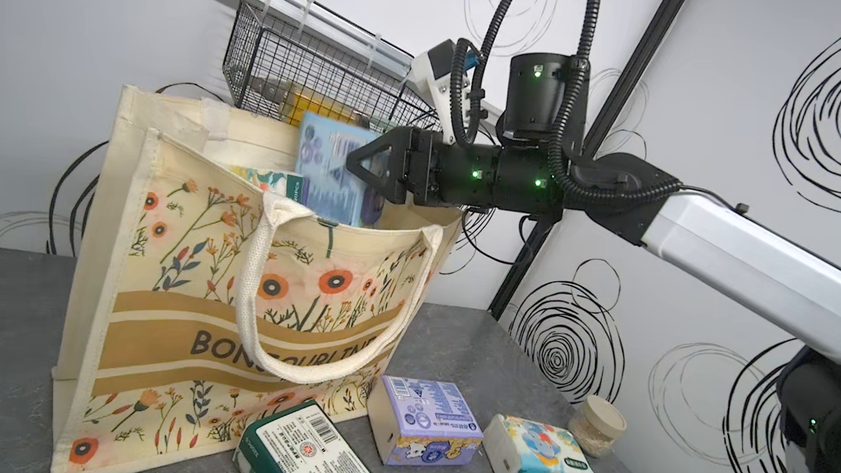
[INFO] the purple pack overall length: 5.7 inches
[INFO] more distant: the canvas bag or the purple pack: the purple pack
